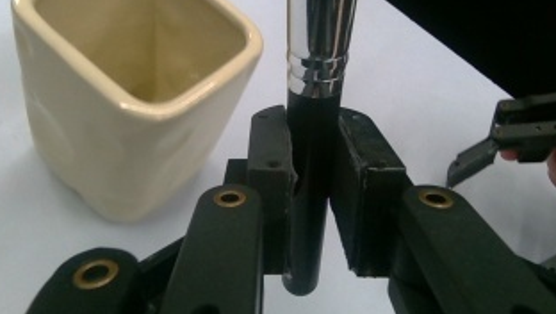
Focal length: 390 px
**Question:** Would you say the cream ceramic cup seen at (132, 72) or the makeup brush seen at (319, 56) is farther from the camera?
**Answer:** the cream ceramic cup

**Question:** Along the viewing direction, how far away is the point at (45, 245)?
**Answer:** 19.4 cm

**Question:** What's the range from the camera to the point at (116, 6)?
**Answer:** 18.3 cm

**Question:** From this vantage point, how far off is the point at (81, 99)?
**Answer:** 13.9 cm

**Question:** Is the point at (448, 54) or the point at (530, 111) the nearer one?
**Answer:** the point at (530, 111)

